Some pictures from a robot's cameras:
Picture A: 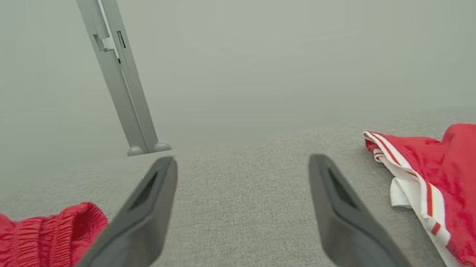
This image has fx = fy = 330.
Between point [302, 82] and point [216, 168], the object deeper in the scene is point [302, 82].
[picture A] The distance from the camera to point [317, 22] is 67 cm.
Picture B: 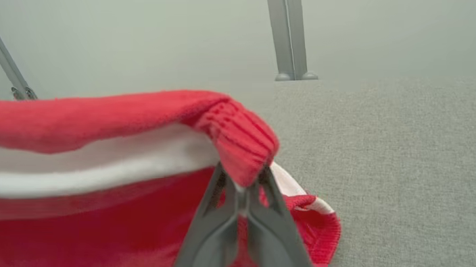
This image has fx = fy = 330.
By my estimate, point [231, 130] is 9 cm from the camera.
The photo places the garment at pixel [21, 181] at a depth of 11 cm.
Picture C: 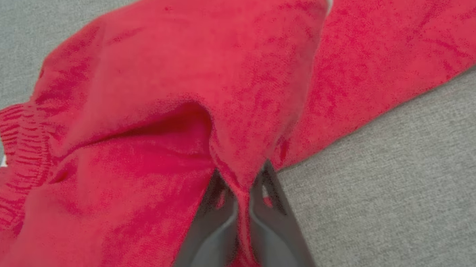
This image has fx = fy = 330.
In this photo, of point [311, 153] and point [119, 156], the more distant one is point [311, 153].
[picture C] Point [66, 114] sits 14 cm from the camera.
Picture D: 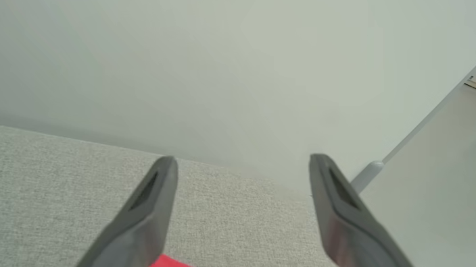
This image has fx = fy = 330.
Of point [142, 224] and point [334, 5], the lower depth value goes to point [142, 224].
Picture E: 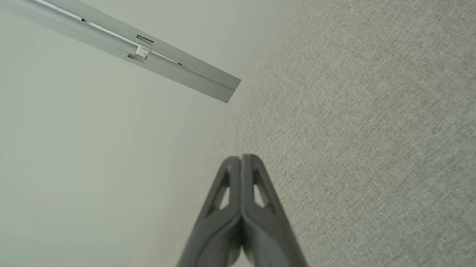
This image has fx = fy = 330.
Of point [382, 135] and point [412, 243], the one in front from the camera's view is point [412, 243].
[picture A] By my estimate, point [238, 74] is 72 cm from the camera.
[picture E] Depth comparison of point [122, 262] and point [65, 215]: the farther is point [122, 262].
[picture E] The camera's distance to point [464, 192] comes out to 15 cm.
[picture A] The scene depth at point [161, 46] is 69 cm.
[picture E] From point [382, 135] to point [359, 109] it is 3 cm.
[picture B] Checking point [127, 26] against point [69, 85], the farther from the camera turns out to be point [69, 85].
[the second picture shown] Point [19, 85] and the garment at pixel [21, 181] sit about 138 cm from each other.
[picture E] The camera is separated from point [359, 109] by 22 cm.
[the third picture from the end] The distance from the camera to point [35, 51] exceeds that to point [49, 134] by 8 cm.
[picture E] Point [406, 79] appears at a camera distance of 20 cm.
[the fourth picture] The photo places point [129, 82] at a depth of 56 cm.
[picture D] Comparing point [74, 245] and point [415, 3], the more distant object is point [415, 3].
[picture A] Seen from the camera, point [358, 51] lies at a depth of 70 cm.
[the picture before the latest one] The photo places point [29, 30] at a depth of 48 cm.
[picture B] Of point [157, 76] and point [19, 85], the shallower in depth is point [157, 76].
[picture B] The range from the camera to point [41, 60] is 113 cm.
